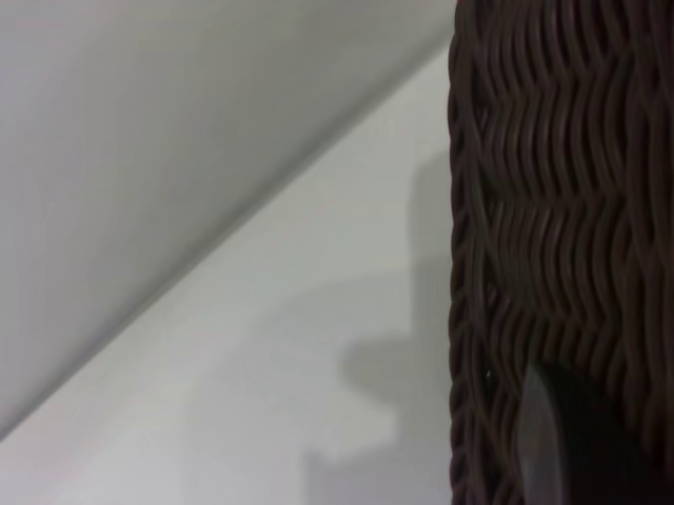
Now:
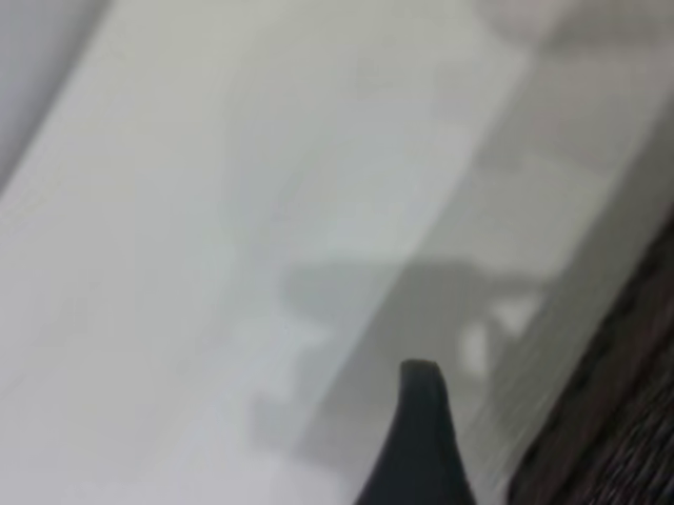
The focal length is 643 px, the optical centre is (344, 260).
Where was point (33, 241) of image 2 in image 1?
[313, 218]
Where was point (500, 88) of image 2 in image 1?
out of view
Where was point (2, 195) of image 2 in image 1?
[297, 172]
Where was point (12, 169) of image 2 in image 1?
[312, 152]
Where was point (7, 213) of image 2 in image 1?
[298, 188]
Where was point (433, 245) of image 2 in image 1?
out of view
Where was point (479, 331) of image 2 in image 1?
out of view
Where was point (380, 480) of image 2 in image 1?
on the gripper
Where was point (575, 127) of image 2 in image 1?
out of view
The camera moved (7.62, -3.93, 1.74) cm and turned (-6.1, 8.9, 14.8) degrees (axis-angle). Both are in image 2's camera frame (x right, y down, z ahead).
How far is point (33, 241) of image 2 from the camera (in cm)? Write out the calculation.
In image 1: (313, 218)
Lens distortion: small
Corrected for the turn = (313, 218) rotated by (6.1, -8.9, -14.8) degrees = (192, 170)
Disparity in x = 192 - 33 = 159 px
Pixels from centre = 192 - 344 = -152 px
Depth = (focal length * move right - pixels from centre * move ahead) / disparity = (643 * 7.62 - (-152) * 1.74) / 159 = (4899.66 - (-264.48)) / 159 = 5164.14 / 159 = 32.5 cm
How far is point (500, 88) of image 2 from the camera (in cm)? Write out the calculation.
In image 1: out of view, so can't triangulate
Depth ≈ 31.0 cm
